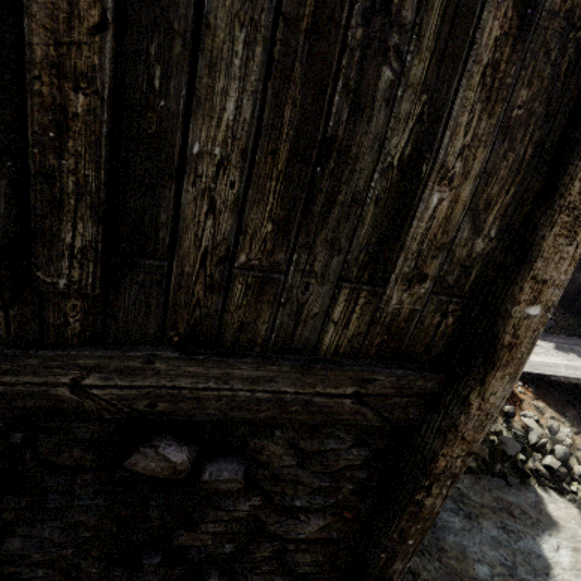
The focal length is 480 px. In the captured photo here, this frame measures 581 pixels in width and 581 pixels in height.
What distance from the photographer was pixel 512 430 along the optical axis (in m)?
6.66

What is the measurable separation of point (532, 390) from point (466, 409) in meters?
5.32

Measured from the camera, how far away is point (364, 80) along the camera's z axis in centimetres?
158

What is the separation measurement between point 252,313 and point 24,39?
1.34 m

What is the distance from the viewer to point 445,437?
9.34 ft

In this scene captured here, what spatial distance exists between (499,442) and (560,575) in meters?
1.43

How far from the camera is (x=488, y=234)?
7.07ft

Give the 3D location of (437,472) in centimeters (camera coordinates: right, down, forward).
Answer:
(83, 102, 300)

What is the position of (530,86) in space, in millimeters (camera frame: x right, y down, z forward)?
(893, -770, 1779)

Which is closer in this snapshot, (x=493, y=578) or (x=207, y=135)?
(x=207, y=135)

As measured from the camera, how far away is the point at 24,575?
292 centimetres

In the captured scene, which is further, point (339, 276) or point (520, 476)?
point (520, 476)

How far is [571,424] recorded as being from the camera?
7.20 meters

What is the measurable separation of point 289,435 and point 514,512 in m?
4.39

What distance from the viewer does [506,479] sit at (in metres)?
6.27

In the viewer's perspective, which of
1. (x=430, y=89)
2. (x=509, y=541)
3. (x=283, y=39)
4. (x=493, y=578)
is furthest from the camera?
(x=509, y=541)

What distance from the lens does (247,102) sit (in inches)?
60.0

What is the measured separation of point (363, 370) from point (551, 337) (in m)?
7.26

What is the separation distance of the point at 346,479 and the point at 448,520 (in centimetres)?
307

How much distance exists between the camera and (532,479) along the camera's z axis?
6425 millimetres

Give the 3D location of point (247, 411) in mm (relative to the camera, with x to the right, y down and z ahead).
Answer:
(-217, 574, 2438)

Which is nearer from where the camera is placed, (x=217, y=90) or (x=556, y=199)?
(x=217, y=90)

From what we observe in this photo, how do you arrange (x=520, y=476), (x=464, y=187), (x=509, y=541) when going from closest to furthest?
1. (x=464, y=187)
2. (x=509, y=541)
3. (x=520, y=476)
